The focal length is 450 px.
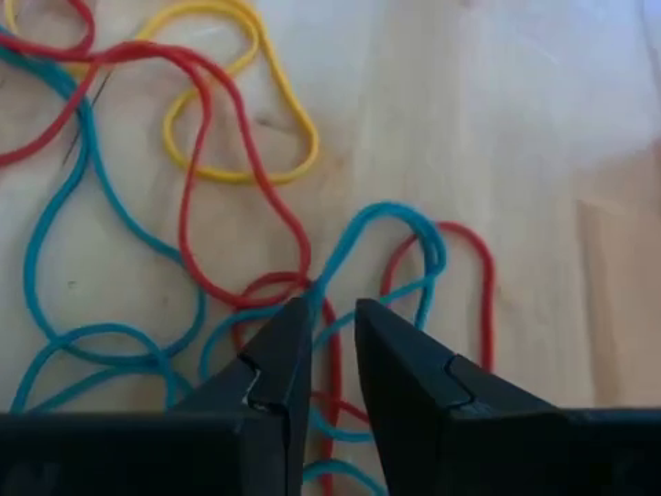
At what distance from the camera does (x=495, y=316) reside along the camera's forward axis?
0.460 ft

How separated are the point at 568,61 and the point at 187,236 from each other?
18.4 centimetres

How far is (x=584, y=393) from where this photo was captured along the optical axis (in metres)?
0.141

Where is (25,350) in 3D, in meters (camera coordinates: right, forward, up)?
(-0.068, 0.094, -0.023)

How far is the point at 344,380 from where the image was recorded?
0.117m

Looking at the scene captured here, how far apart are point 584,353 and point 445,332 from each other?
0.164 feet

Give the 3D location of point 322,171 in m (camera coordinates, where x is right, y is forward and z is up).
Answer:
(-0.003, 0.138, 0.023)

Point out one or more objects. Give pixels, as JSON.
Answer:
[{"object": "blue strand", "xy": [318, 285]}]

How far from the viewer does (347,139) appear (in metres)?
0.146

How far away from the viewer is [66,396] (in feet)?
0.308

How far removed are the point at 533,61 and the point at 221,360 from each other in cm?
17.8

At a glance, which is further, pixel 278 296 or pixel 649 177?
pixel 649 177

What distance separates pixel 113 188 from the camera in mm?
114

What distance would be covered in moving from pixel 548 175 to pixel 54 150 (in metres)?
0.164

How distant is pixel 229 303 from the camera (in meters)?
0.113

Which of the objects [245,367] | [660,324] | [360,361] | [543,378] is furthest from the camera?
[660,324]

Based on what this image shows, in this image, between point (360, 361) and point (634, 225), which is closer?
point (360, 361)

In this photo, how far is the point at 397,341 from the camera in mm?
84
